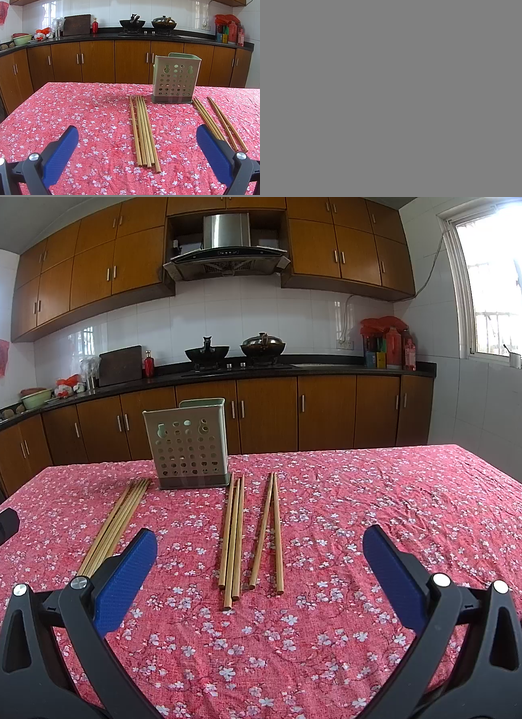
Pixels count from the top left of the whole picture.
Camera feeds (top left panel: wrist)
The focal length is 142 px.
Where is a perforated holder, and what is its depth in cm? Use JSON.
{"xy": [173, 80], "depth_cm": 38.2}
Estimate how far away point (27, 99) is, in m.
0.369
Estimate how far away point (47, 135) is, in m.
0.246
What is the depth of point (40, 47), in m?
1.284
